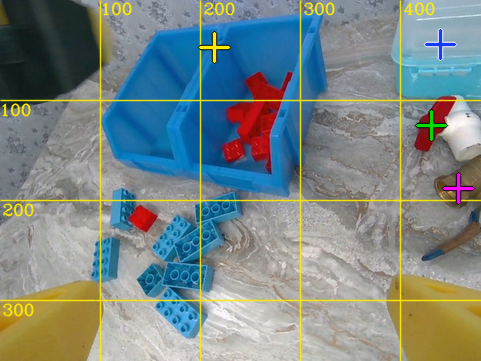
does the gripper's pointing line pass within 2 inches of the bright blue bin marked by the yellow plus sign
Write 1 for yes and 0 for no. 0
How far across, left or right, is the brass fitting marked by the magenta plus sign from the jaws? Right by 8.9 inches.
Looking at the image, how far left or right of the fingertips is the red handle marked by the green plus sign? Right by 8.6 inches.
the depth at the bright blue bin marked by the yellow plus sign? 17.3 inches.
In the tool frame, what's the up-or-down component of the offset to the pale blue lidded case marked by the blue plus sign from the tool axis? Up by 2.8 inches.
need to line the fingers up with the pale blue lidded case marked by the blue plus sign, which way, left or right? Right.
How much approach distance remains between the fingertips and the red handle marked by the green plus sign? 10.2 inches.
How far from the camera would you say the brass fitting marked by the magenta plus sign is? 11.9 inches.
